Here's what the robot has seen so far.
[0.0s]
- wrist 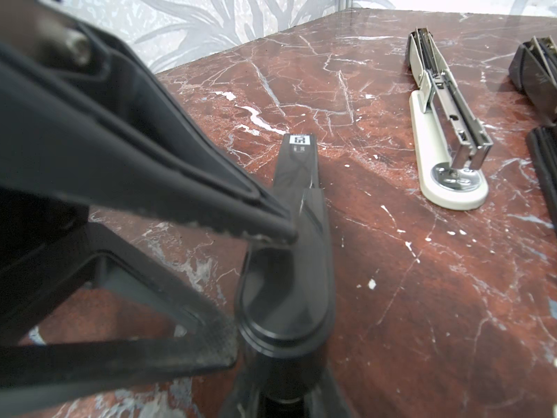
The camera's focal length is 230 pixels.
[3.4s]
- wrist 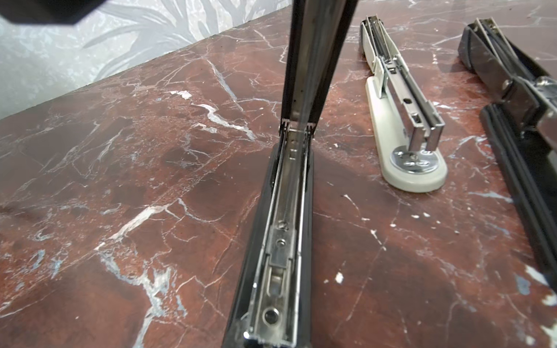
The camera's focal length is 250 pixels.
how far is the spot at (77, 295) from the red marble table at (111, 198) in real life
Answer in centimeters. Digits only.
7.9
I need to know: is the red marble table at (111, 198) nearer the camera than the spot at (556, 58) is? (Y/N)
Y
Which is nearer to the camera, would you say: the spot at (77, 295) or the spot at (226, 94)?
spot at (77, 295)
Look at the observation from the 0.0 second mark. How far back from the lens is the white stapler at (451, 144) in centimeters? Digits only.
15.0
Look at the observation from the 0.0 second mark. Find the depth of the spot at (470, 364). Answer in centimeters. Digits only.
9.6
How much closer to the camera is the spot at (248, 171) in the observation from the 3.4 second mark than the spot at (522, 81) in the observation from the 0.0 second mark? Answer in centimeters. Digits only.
3.0
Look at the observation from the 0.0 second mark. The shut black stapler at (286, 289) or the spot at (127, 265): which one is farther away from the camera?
spot at (127, 265)
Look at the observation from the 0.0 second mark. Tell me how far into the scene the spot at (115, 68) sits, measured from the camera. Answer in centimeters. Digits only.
6.6
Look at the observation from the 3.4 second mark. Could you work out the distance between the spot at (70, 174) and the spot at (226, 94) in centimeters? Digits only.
18.5
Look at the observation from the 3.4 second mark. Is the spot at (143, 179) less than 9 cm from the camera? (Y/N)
N
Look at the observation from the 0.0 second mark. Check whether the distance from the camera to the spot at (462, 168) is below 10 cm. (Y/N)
N
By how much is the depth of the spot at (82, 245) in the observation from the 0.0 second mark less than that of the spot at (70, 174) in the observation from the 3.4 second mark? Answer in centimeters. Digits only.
14.4
